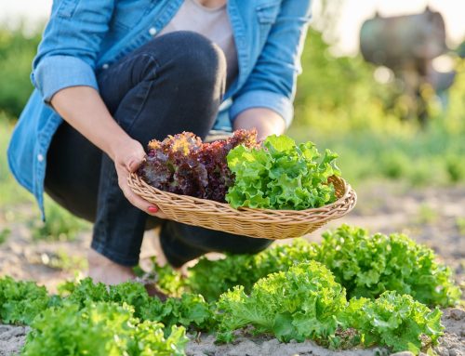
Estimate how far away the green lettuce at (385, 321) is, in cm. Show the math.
Edge pixels: (343, 311), (442, 331)
True size ≈ 32.0 cm
Size in pixels = √((442 − 343)² + (331 − 311)²) = 101 px
Focal length ≈ 710 px
Distance = focal length × true size ÷ size in pixels = 710 × 32.0 ÷ 101 = 225.0 cm
